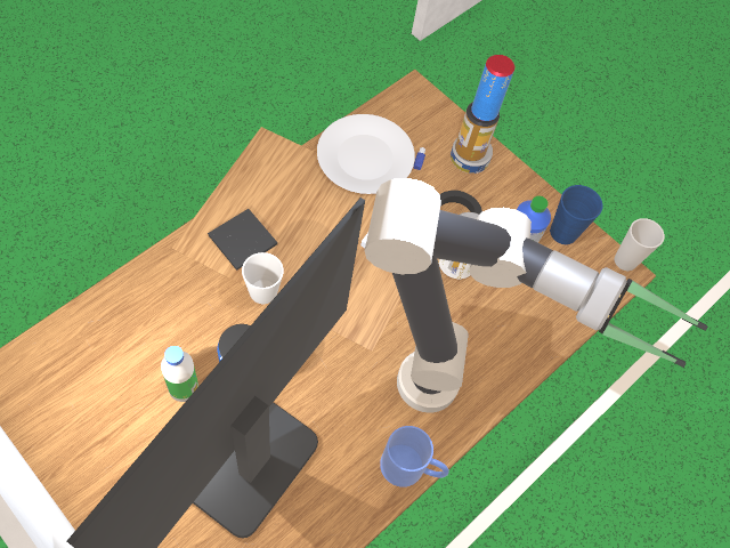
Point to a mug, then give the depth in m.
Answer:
(408, 456), 1.424 m

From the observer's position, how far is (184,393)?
1.398 metres

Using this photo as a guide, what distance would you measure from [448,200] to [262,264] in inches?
16.47

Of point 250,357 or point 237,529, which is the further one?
point 237,529

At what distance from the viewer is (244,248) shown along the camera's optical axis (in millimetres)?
1582

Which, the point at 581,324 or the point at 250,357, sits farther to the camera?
the point at 581,324

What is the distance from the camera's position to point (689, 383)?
2338 millimetres

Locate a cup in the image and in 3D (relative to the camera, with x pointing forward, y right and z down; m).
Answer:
(578,207), at (1.644, 0.426, -0.133)

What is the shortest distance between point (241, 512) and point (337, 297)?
40.2 cm

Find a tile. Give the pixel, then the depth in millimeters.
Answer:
(242, 238), 1592 millimeters

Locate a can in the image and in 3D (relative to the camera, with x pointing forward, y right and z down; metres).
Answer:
[475,136], at (1.626, 0.218, -0.273)

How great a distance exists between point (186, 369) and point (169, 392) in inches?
4.25

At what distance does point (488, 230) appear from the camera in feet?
3.847

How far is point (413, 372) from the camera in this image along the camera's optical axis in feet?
4.413

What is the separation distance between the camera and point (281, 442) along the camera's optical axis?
1.407m

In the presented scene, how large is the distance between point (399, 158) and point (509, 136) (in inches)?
42.48

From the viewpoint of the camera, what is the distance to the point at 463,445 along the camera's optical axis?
144.6cm

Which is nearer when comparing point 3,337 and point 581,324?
point 581,324

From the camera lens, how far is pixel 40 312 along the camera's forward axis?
224.8cm

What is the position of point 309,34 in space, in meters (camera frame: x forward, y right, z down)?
(2.833, -0.193, -0.835)

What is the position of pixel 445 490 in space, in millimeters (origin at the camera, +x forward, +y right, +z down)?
(2125, 208, 561)
